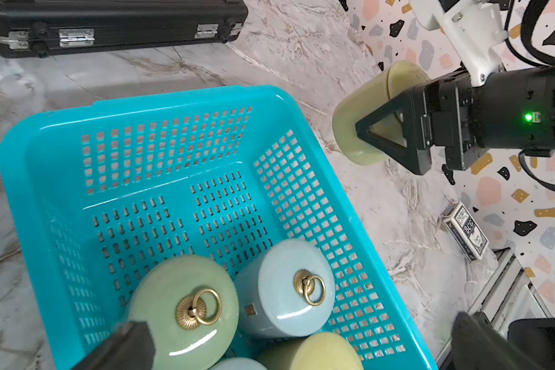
After a horizontal flip (left swapped with right), which half of the image would the pale green canister seen at (182,316) be in, left or right?
right

To back away from the pale green canister seen at (182,316), should the gripper move toward the left or right side of the image?
right

If someone viewed this photo upside down, would the yellow-green tea canister seen at (359,103) look lower than the pale green canister seen at (182,316) to them?
yes

